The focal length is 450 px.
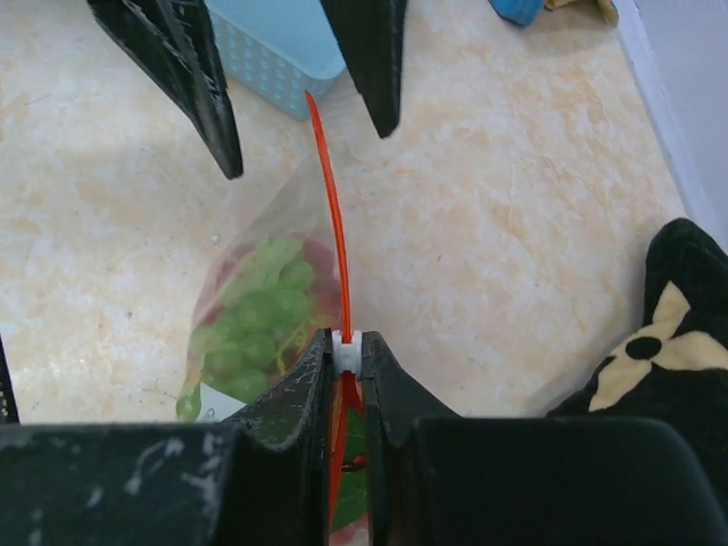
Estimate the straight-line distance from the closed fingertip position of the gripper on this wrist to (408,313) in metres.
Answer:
0.268

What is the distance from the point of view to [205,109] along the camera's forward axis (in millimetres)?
143

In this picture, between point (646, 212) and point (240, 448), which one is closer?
point (240, 448)

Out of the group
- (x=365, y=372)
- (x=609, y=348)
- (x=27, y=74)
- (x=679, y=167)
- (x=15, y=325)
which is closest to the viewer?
(x=365, y=372)

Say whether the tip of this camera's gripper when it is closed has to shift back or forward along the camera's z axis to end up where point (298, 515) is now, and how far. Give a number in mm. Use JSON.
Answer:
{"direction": "back", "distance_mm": 102}

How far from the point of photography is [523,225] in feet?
1.526

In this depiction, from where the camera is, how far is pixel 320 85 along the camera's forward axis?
0.343m

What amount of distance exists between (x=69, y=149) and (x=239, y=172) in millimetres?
288

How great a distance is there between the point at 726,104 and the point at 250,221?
54.8cm

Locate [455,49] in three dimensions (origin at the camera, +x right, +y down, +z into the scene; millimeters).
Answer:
(100, -249, 484)

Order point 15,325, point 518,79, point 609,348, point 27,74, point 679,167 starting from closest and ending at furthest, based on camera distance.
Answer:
point 15,325 → point 27,74 → point 609,348 → point 518,79 → point 679,167

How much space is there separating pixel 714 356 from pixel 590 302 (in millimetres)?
136

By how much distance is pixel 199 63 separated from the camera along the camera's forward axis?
0.445 feet

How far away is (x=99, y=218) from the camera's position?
35.5 cm

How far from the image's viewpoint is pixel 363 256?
1.345 ft

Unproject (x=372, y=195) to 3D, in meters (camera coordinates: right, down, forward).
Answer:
(0.008, -0.078, 0.424)

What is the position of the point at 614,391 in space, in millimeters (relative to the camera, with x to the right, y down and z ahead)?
(219, 100, 385)

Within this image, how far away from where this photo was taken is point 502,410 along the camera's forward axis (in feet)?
1.377

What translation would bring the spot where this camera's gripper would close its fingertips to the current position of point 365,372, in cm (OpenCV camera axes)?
(0.4, 0.3, -4.3)

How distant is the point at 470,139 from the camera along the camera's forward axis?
0.467 m

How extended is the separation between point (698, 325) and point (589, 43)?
0.369m

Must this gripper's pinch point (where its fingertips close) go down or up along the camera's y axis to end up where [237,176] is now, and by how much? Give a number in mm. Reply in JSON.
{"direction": "up", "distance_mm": 56}

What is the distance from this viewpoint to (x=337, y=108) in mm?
431

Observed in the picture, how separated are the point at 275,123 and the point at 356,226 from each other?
0.121 meters

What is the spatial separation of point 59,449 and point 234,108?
1.366ft

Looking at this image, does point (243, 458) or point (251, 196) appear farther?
point (251, 196)

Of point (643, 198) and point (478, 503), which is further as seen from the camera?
point (643, 198)
